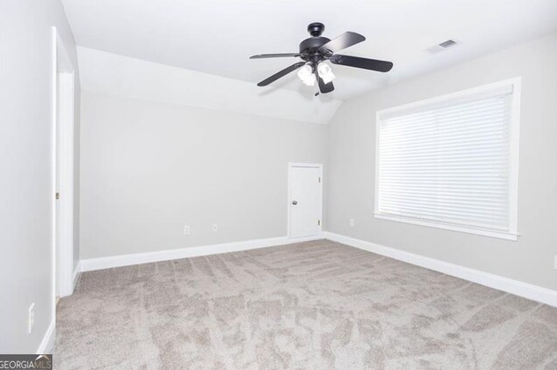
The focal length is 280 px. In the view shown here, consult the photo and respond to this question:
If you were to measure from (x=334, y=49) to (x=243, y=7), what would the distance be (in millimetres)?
920

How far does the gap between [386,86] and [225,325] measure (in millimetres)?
4143

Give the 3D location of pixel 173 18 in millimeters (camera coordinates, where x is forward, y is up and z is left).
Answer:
(2657, 1578, 1000)

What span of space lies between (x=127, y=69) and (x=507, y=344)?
192 inches

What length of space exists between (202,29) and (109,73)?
161 centimetres

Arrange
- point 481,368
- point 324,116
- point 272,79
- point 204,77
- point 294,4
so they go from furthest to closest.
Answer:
point 324,116 > point 204,77 > point 272,79 > point 294,4 > point 481,368

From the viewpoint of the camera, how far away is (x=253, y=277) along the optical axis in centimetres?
360

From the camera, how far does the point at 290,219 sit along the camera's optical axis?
5.49 metres

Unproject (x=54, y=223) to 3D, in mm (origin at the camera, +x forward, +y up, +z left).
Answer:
(2209, -302, 1768)

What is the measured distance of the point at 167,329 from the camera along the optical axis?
2.33 metres

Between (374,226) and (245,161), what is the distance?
8.26 feet

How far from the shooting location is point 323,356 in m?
2.01

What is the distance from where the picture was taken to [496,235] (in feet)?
10.8

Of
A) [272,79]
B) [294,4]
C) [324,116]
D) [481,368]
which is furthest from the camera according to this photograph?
[324,116]

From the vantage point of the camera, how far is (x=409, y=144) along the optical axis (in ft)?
14.2

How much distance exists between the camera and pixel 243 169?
16.3ft

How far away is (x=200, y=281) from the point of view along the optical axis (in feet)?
11.2

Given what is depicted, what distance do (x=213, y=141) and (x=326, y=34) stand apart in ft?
8.28

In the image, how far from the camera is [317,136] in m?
5.77

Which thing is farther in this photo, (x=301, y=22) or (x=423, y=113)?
(x=423, y=113)

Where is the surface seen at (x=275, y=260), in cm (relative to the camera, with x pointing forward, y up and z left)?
(435, -117, 5)

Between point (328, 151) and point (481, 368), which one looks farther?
point (328, 151)
